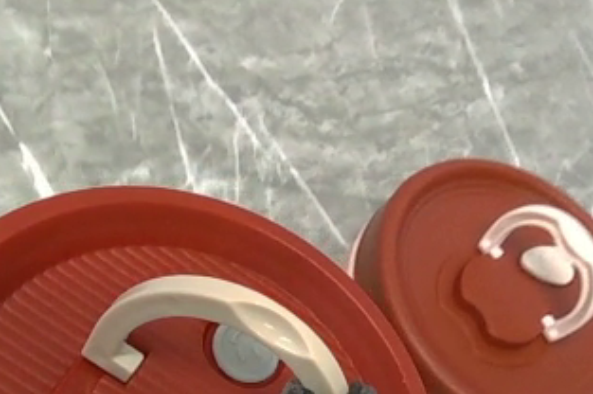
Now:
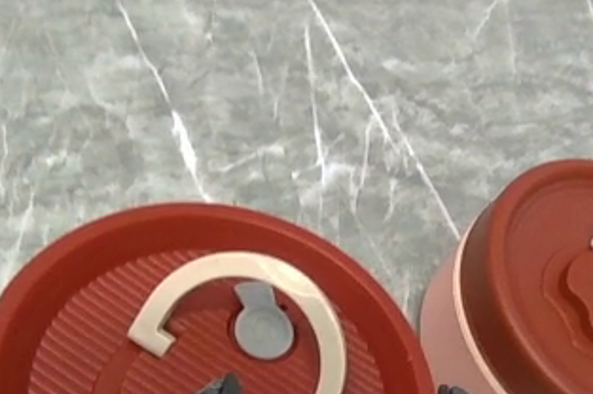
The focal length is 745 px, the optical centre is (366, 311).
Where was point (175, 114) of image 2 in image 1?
[23, 147]
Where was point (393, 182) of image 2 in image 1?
[269, 192]
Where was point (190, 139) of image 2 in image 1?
[44, 173]
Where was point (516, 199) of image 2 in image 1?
[402, 208]
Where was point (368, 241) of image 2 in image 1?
hidden
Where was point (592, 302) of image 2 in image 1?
[486, 308]
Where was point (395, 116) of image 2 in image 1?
[261, 119]
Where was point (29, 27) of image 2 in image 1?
out of view
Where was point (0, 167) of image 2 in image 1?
out of view
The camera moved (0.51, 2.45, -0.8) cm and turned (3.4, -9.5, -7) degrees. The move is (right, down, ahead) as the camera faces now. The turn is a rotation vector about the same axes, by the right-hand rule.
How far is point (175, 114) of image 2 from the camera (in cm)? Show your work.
In image 1: (23, 147)
Lens distortion: small
Without the rotation = (23, 147) rotated by (-3.4, 9.5, 7) degrees = (184, 170)
Disparity in y = 170 - 114 = 56 px
Pixels from centre = 170 - 311 = -141 px
Depth = (focal length * move down - pixels from centre * move ahead) / disparity = (745 * 2.45 - (-141) * (-0.8)) / 56 = (1825.25 - 112.8) / 56 = 1712.45 / 56 = 30.6 cm
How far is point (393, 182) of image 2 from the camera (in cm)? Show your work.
In image 1: (269, 192)
Lens distortion: small
Without the rotation = (269, 192) rotated by (-3.4, 9.5, 7) degrees = (405, 234)
Disparity in y = 234 - 182 = 52 px
Pixels from centre = 234 - 311 = -77 px
Depth = (focal length * move down - pixels from centre * move ahead) / disparity = (745 * 2.45 - (-77) * (-0.8)) / 52 = (1825.25 - 61.6) / 52 = 1763.65 / 52 = 33.9 cm
